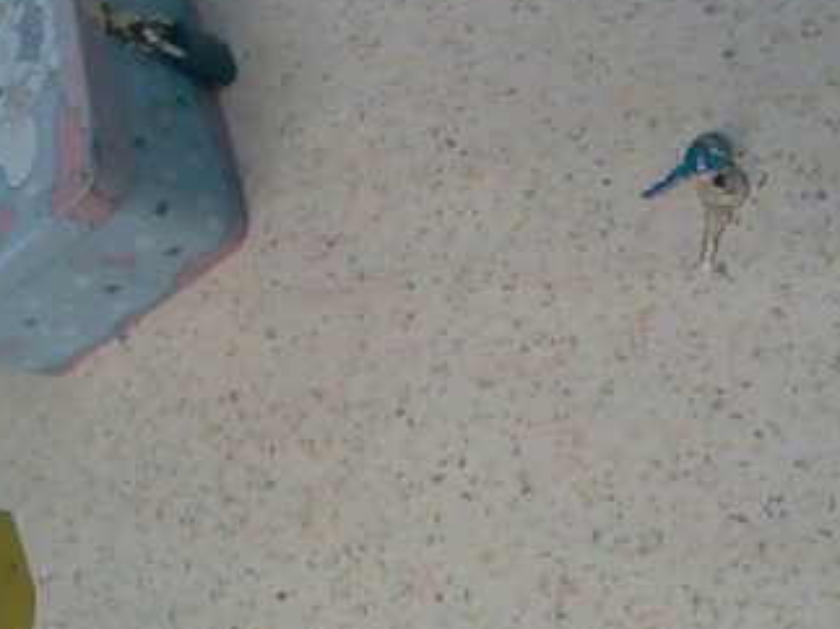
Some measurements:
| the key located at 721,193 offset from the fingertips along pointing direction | 20.0 centimetres |
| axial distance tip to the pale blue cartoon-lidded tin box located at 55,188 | 23.7 centimetres |
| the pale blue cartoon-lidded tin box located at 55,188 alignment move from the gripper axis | left by 15.7 centimetres / down by 8.2 centimetres |
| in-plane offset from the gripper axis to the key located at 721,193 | right by 5.9 centimetres / down by 6.4 centimetres |
